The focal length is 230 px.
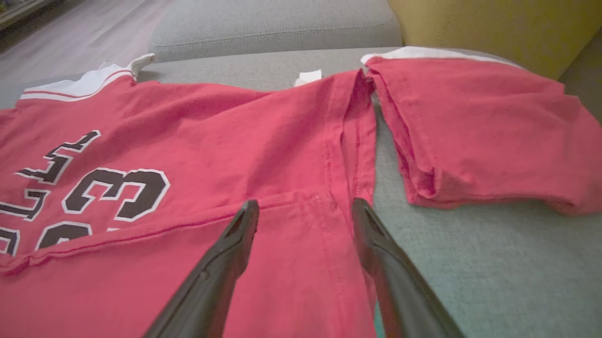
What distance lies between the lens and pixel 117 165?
17.9 cm

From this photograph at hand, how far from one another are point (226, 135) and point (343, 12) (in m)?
0.427

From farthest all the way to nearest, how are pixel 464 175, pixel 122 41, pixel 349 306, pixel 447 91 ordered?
1. pixel 122 41
2. pixel 447 91
3. pixel 464 175
4. pixel 349 306

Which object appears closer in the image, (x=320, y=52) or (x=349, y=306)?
(x=349, y=306)

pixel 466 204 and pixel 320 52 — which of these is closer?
pixel 466 204

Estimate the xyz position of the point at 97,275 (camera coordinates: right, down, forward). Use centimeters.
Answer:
(-12.1, 5.2, 13.3)

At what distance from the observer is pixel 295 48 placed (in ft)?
1.473

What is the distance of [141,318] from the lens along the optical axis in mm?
119

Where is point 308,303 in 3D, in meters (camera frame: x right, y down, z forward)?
(0.003, 0.058, 0.117)

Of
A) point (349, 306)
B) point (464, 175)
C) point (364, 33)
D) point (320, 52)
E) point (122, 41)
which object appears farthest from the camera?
point (122, 41)

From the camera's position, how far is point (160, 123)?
7.71 inches

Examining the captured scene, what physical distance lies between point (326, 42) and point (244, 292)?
1.560 feet

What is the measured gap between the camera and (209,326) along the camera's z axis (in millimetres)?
62

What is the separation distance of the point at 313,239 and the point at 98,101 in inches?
10.22

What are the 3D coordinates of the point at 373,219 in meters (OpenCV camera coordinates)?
(0.029, 0.013, 0.095)

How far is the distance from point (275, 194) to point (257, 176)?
0.69 inches

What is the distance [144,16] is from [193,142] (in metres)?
2.021

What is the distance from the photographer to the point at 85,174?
175 mm

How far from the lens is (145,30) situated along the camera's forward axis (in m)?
1.379

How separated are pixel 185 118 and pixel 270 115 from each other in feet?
0.259

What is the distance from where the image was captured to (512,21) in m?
0.356

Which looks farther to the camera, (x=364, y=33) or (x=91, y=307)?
(x=364, y=33)

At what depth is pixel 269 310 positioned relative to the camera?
117mm
